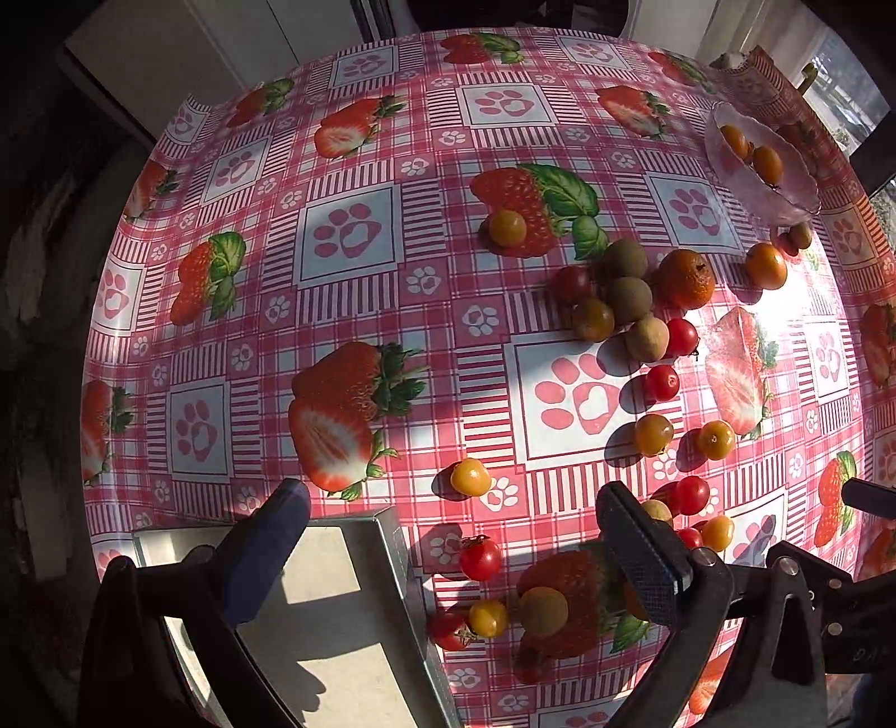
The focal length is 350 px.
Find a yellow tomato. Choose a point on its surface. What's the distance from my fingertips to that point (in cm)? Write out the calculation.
Where the fingertips would meet: at (449, 472), depth ≈ 13.1 cm
Yellow tomato: at (471, 479), depth ≈ 16.1 cm
Forward = object depth - fingertip depth = 16.1 - 13.1 = 3.0 cm
Right of the fingertips ≈ 1.0 cm
Down from the fingertips ≈ 1.2 cm
Straight-line distance = √(forward² + right² + down²) = √(3.0² + 1.0² + 1.2²) = 3.4 cm
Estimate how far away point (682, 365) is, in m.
0.173
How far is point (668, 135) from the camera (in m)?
0.201
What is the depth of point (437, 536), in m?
0.168
